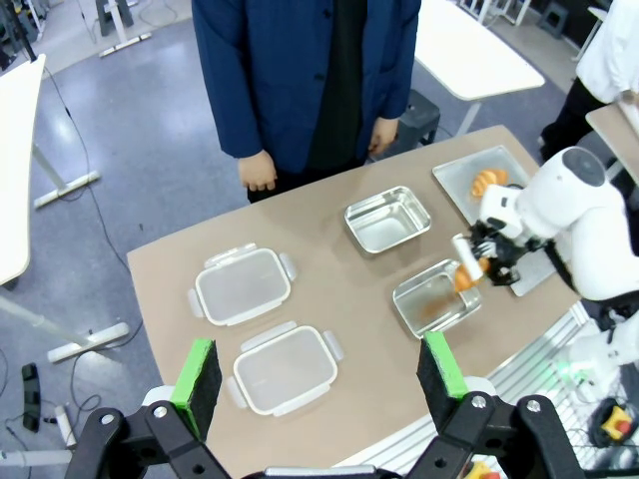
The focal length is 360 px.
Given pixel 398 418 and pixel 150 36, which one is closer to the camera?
pixel 398 418

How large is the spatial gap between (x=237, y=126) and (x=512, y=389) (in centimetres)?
93.6

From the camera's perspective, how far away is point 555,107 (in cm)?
259.8

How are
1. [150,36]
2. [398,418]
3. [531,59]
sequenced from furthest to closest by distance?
1. [531,59]
2. [150,36]
3. [398,418]

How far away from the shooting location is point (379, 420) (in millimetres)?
652

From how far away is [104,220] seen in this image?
5.833 feet

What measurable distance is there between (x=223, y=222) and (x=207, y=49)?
394mm

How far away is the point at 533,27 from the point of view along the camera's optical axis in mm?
3402

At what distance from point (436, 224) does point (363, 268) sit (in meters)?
0.232

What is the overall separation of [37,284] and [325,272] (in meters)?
1.772

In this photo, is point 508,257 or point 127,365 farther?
point 127,365

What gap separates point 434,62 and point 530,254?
807 mm

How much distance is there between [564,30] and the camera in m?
3.370

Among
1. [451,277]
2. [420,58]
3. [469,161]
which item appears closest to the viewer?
[451,277]

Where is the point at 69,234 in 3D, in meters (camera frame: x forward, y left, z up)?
(1.723, 1.421, 0.062)

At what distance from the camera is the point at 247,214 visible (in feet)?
2.741

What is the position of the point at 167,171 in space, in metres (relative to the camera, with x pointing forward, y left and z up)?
(1.944, 0.878, 0.427)

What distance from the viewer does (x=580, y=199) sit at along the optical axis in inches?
15.13

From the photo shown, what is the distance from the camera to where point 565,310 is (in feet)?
2.578

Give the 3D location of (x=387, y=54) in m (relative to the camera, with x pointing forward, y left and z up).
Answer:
(0.718, -0.152, 0.422)

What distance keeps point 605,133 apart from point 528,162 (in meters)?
0.889

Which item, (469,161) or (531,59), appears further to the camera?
(531,59)

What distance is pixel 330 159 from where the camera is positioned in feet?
2.839
